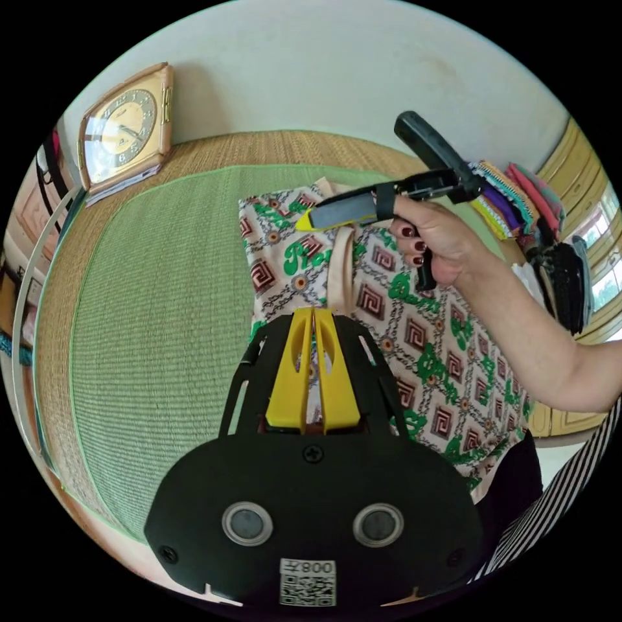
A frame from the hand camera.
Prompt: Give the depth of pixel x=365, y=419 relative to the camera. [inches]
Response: 2.5 inches

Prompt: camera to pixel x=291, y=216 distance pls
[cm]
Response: 27.1 centimeters

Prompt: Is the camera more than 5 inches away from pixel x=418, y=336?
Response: Yes

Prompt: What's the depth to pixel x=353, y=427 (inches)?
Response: 2.4 inches

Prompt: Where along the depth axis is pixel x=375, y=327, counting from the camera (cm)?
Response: 23.1 centimeters

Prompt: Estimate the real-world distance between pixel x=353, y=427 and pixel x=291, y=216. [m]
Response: 0.298 meters

